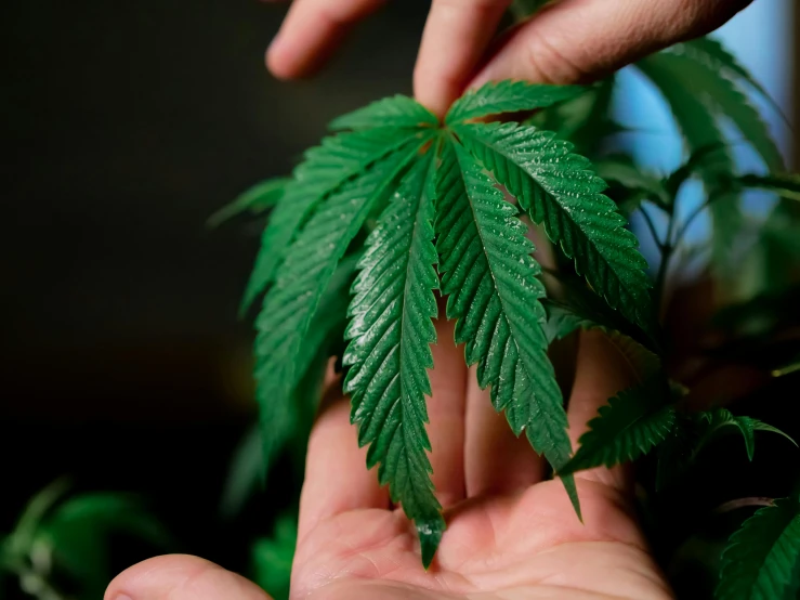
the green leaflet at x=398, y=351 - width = 19 millimetres.
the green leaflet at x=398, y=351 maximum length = 90 millimetres.
